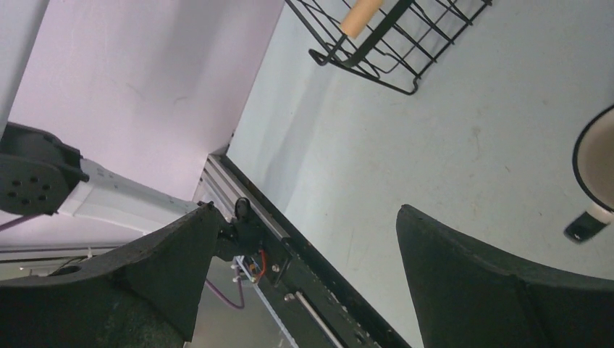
(1) State whether the black-rimmed white cup @ (594, 150) appears to the left or right of the gripper in the photo.
Solution: right
(2) To drag the black-rimmed white cup @ (594, 150) across to the dark cup handle @ (587, 226), does it go up or down in the image?
Solution: down
(3) State which side of the image the dark cup handle @ (587, 226) should be moved toward to align with the gripper.
Solution: left
